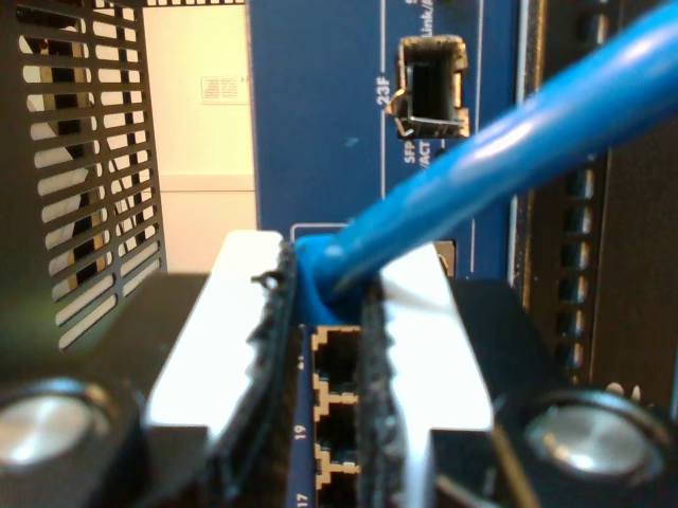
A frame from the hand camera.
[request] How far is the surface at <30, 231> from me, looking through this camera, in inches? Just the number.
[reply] 13.1
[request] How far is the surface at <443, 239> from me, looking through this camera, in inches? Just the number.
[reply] 4.6
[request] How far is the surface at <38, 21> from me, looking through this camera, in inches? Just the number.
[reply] 13.3
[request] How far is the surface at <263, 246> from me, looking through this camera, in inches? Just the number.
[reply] 4.1
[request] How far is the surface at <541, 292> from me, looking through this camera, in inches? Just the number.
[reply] 4.2
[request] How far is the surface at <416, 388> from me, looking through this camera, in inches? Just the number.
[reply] 2.7
